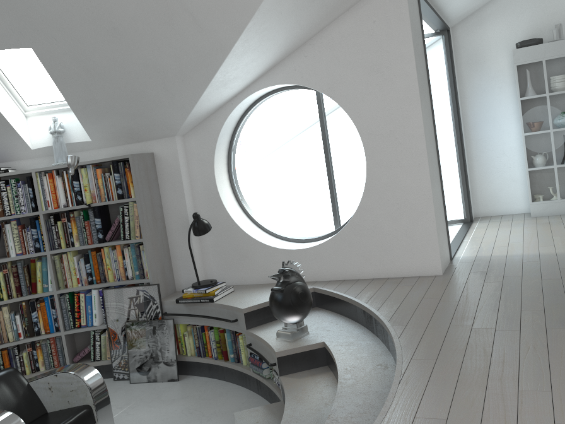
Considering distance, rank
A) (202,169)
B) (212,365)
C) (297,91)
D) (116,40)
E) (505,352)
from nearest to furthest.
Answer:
(505,352), (116,40), (212,365), (202,169), (297,91)

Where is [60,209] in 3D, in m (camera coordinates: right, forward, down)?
(-2.06, 5.21, -0.03)

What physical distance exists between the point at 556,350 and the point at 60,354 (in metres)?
4.37

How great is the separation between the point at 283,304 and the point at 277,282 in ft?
0.60

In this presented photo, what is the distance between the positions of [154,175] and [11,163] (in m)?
1.41

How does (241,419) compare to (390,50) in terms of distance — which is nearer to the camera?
(241,419)

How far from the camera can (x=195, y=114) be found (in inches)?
194

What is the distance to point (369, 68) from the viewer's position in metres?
4.53

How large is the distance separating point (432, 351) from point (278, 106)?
34.4 meters

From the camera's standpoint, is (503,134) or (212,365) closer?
(212,365)

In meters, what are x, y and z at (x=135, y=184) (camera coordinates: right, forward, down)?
(-1.32, 5.05, -0.25)

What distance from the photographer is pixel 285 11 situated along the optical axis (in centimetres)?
390

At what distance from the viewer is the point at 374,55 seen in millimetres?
4498

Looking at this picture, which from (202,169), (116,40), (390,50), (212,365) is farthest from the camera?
(202,169)

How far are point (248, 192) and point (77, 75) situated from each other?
838 inches

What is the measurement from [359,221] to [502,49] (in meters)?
3.60

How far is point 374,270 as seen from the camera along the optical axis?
4773mm

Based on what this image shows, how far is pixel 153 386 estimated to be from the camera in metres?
4.98

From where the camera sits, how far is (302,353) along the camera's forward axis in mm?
3880

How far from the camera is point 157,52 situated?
13.6 ft

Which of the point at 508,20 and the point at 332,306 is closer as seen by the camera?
the point at 332,306

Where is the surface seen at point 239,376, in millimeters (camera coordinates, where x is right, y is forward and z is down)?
(-358, 4681, 1370)

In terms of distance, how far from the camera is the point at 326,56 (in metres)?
4.66
